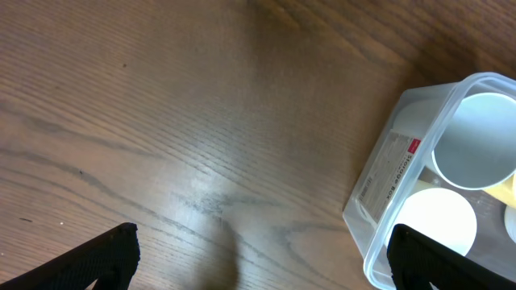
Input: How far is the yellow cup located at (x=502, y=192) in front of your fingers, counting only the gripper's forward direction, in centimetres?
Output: About 11.1 centimetres.
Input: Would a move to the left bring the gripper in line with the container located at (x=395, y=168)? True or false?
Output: False.
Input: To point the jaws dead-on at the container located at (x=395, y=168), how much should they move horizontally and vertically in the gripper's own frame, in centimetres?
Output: 11.6 centimetres to the right / 4.3 centimetres down.
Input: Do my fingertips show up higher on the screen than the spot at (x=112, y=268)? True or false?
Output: True.
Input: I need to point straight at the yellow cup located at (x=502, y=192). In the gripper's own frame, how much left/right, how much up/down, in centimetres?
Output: 20.8 centimetres to the right / 6.1 centimetres down.
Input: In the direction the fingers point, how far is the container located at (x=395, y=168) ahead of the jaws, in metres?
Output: About 0.121 metres.
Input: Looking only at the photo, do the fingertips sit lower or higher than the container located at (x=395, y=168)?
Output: Lower.
